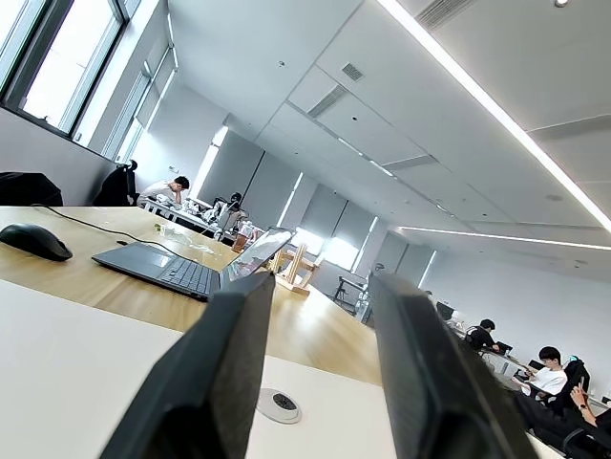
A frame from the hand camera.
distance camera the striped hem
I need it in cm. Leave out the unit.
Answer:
Not in this picture
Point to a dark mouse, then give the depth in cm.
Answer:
[33, 241], 43.9 centimeters
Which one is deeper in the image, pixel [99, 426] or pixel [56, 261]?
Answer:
pixel [56, 261]
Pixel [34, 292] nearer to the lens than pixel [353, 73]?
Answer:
Yes
